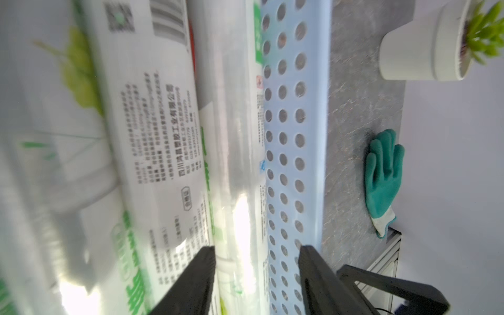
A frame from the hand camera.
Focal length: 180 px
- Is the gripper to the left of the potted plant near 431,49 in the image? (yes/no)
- Yes.
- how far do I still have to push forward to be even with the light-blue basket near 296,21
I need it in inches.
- ~2.4 in.
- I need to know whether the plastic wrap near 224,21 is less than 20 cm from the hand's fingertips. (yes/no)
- Yes.
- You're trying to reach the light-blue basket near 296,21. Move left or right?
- Right.
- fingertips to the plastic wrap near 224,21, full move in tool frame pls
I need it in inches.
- Left: 0.6 in / up: 4.1 in / forward: 2.1 in.
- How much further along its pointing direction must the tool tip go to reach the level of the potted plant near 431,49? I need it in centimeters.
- ~18.9 cm.
